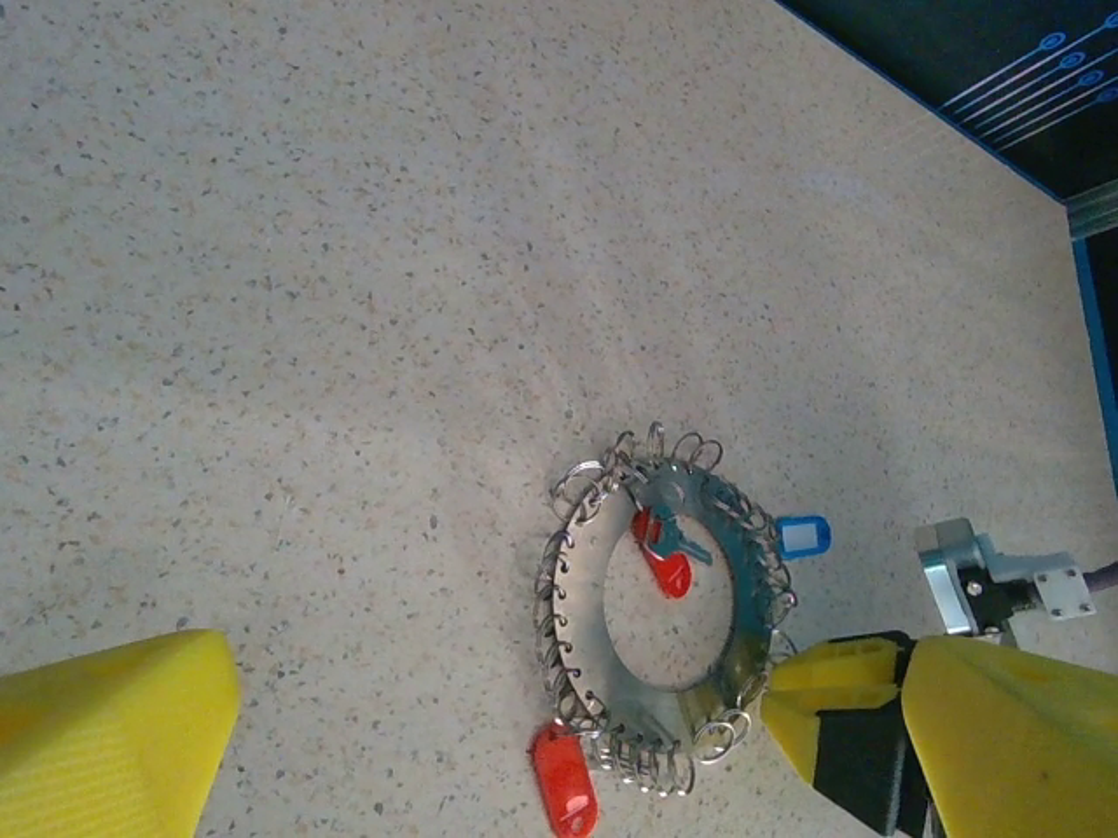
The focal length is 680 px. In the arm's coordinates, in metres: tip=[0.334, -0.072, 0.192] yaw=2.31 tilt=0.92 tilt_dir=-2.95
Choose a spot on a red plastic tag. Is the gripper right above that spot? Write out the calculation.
Red plastic tag: at (556, 751)
Going straight down, the gripper lands at: (280, 628)
Offset right in the picture: about 0.113 m
Offset up in the picture: about -0.049 m
Picture right, in the arm's axes = (cos(yaw), sin(yaw)) = (cos(2.31), sin(2.31)) = (-0.674, 0.739)
Picture up, in the arm's axes = (-sin(yaw), cos(yaw)) = (-0.739, -0.674)
Move = offset right * picture right + offset up * picture up = 0.113 * (-0.674, 0.739) + (-0.049) * (-0.739, -0.674) = (-0.040, 0.117) m
Goal = tip + move = (0.334, -0.072) + (-0.040, 0.117) = (0.294, 0.045) m
Distance to move = sqrt((-0.040)^2 + 0.117^2) = 0.124 m
Lined up (within 0.02 m)? 0.124 >= 0.02, so no
